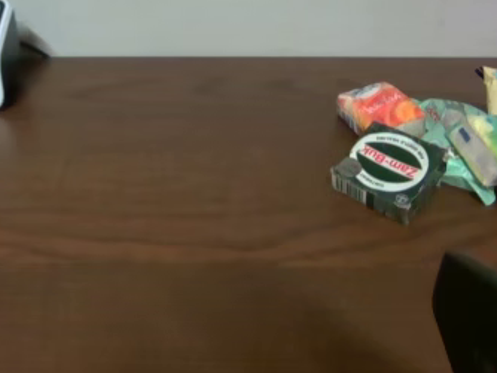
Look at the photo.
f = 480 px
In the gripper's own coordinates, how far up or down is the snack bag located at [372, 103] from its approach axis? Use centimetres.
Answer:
Down: 8.9 cm
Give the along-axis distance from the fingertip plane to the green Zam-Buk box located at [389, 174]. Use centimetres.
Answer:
24.0 cm
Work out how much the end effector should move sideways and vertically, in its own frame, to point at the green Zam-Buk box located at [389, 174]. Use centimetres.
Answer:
Right: 15.4 cm, down: 10.7 cm
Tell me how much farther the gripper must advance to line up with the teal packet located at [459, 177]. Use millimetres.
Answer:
261 mm
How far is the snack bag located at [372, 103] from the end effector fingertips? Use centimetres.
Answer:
39.1 cm
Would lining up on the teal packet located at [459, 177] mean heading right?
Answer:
Yes
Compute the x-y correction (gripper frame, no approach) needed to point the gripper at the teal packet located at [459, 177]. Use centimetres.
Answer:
Right: 22.1 cm, down: 12.2 cm
